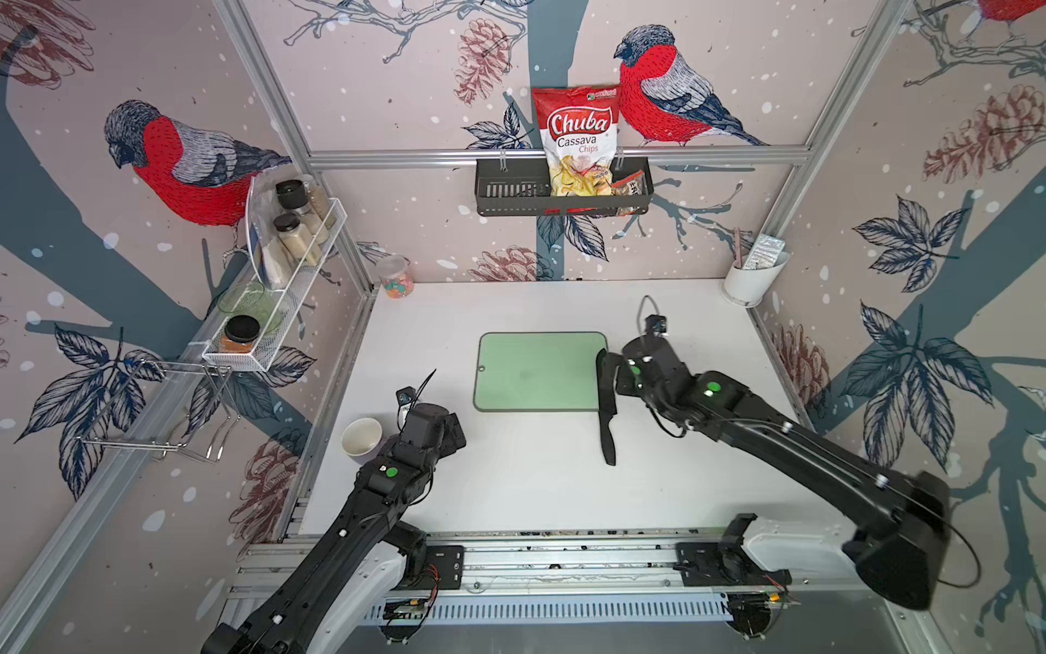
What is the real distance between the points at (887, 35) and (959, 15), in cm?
13.0
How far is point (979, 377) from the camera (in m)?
0.613
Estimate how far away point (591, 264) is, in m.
1.249
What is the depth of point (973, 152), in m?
0.611
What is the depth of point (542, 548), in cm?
77.6
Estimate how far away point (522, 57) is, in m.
0.818
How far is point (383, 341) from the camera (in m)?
1.099
